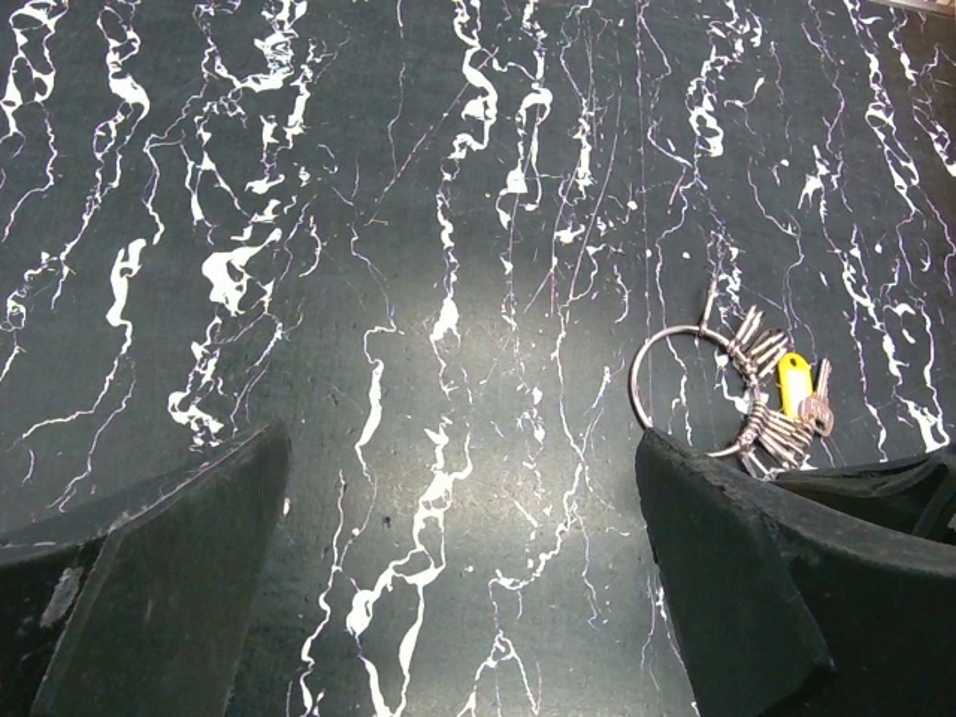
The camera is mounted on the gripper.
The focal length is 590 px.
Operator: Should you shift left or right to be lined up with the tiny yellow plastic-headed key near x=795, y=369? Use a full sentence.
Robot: With the gripper as reference, the tiny yellow plastic-headed key near x=795, y=369 sits to the right.
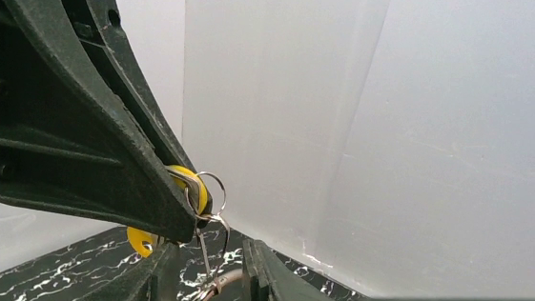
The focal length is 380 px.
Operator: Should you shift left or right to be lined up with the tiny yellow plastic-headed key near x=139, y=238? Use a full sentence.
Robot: With the gripper as reference, the tiny yellow plastic-headed key near x=139, y=238 sits to the left.
